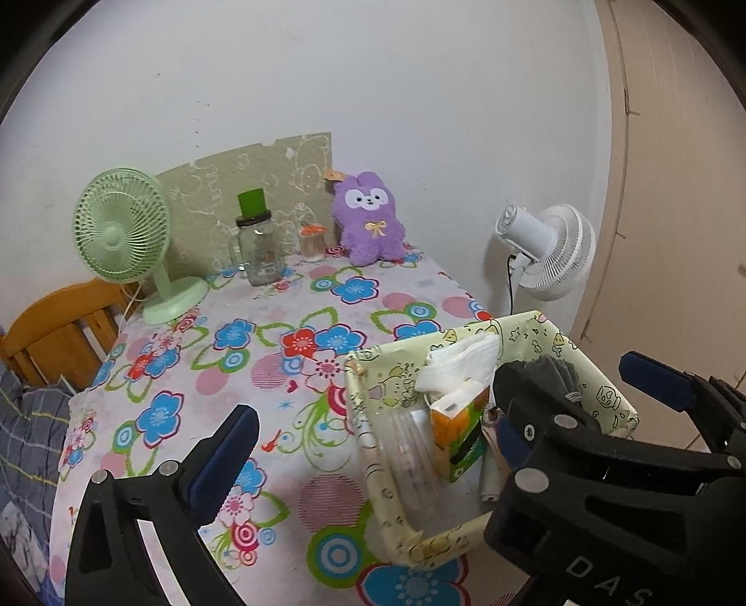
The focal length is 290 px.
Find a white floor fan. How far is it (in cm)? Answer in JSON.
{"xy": [553, 243], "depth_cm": 63.1}
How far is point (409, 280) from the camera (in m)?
0.520
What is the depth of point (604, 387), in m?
0.173
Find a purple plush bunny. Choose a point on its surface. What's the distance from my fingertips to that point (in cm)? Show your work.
Where the fingertips would meet: at (375, 400), depth: about 13.1 cm
Purple plush bunny: at (363, 207), depth: about 55.5 cm
Forward = object depth - fingertip depth = 55.5 - 13.1 = 42.4 cm
Right of the fingertips: about -2.5 cm
Down from the fingertips: about -27.9 cm
Distance = sqrt(forward^2 + right^2 + down^2) = sqrt(42.4^2 + (-2.5)^2 + (-27.9)^2) = 50.8 cm
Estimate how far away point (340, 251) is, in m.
0.654
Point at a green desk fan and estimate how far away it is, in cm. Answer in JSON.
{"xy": [141, 240], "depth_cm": 34.2}
